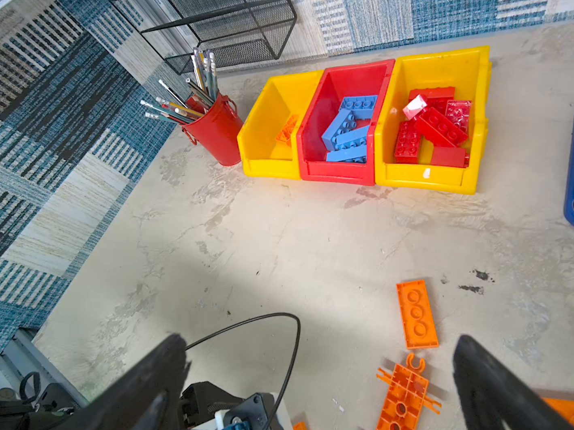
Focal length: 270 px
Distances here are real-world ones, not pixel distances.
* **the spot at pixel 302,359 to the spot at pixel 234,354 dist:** 100 mm
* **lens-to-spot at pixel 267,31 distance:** 636 mm
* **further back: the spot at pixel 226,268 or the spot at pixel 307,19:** the spot at pixel 307,19
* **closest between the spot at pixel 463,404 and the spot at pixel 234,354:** the spot at pixel 463,404
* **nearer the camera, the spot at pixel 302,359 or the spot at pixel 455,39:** the spot at pixel 302,359
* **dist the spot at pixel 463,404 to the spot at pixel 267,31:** 726 mm
